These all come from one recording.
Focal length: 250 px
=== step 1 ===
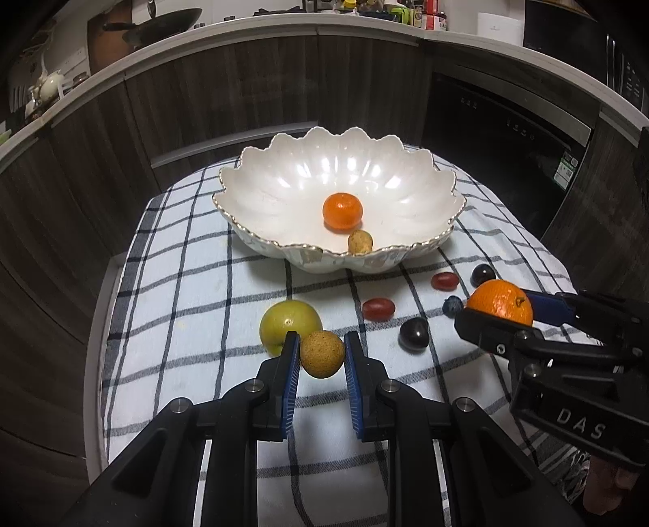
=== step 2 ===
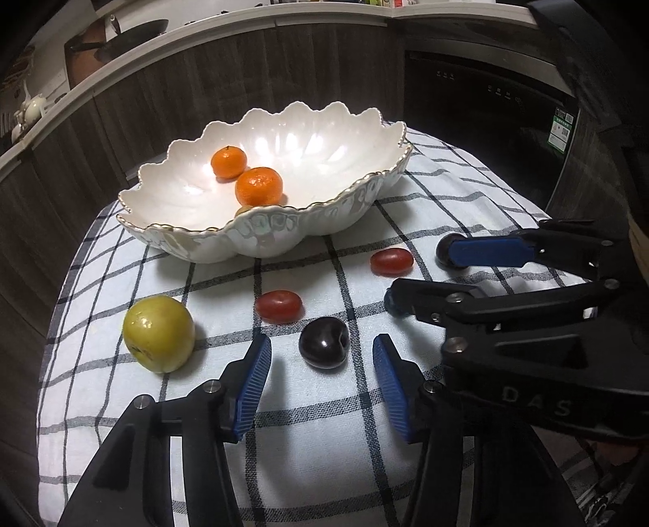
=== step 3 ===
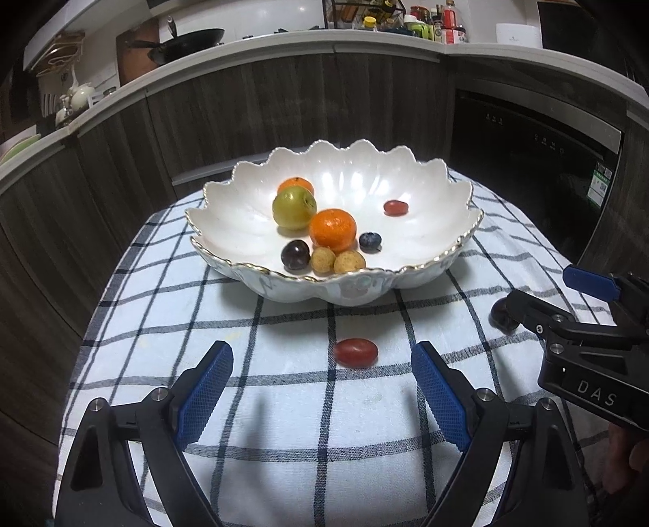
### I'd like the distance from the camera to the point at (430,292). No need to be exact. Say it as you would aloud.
Twenty centimetres.

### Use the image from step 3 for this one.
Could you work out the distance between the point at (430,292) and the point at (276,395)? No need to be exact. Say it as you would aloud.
Fifteen centimetres.

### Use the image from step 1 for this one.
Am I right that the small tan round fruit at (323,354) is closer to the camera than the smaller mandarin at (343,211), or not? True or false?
True.

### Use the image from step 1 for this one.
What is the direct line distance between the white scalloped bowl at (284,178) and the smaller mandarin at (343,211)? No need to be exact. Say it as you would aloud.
Thirteen centimetres.

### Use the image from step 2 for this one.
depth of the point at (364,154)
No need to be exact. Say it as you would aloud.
Twenty-four centimetres.

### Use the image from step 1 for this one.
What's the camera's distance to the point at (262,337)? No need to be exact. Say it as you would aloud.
Seventeen centimetres.

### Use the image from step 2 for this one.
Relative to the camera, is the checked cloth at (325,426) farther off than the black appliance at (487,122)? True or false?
False.

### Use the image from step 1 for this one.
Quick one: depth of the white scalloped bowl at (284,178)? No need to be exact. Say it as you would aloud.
Thirty-four centimetres.

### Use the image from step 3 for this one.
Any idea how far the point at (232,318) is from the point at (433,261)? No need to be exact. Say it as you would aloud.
Sixteen centimetres.

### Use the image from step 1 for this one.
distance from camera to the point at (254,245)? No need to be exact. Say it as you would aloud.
Twenty-one centimetres.

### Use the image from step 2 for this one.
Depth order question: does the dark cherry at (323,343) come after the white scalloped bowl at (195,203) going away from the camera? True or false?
False.

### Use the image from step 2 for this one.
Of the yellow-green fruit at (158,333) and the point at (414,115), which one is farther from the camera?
The point at (414,115).

